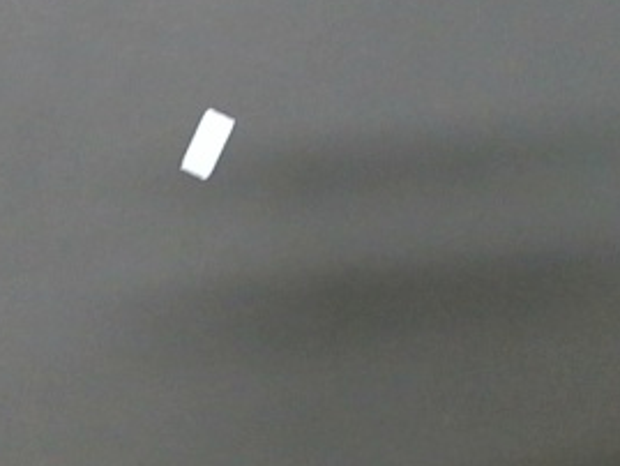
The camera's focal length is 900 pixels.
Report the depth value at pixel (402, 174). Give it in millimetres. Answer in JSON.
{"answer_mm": 532}
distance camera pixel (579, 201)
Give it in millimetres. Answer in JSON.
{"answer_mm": 549}
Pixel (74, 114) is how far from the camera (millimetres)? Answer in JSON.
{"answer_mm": 500}
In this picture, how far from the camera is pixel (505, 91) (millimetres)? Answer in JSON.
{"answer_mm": 524}
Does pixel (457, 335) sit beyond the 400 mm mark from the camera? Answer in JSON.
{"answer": true}
